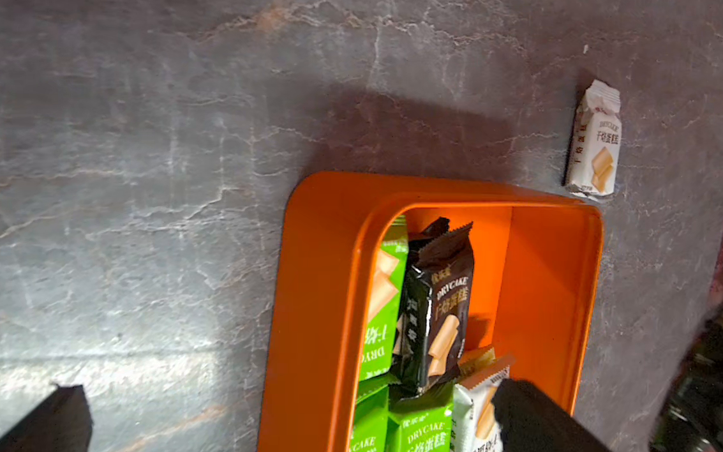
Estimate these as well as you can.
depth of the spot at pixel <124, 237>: 15.6 cm
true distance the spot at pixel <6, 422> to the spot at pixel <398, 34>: 23.1 cm
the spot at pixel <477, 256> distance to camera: 31.0 cm
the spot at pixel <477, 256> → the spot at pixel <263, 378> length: 16.4 cm
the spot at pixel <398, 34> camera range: 22.3 cm
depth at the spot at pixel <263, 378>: 21.7 cm
